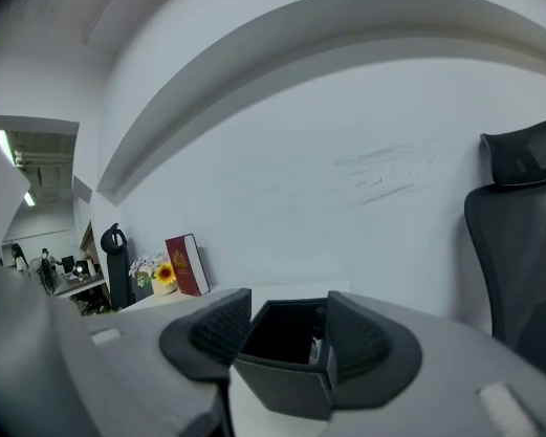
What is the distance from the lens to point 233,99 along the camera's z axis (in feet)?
1.508

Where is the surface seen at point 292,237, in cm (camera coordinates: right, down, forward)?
(5.5, 5.3, 43.6)

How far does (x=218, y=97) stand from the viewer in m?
0.484

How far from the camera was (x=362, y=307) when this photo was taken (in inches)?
2.49

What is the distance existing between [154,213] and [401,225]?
1.010 m

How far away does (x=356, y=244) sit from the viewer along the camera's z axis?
367 mm

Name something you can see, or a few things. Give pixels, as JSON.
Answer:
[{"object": "holder", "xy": [286, 362]}]

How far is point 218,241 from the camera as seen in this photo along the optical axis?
0.552m

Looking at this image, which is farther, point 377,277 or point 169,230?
point 169,230

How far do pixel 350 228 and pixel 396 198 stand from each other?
0.137 meters

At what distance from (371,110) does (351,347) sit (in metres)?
0.464

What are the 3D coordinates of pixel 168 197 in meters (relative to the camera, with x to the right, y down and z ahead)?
(-0.475, -0.091, 0.654)

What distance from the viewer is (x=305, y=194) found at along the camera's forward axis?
405 millimetres

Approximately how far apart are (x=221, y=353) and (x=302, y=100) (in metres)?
0.512

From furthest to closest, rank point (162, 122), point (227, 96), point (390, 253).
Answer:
point (162, 122) > point (227, 96) > point (390, 253)

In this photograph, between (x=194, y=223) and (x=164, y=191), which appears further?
(x=164, y=191)

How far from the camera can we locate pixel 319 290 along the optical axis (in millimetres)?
377

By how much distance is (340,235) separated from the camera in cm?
38.2
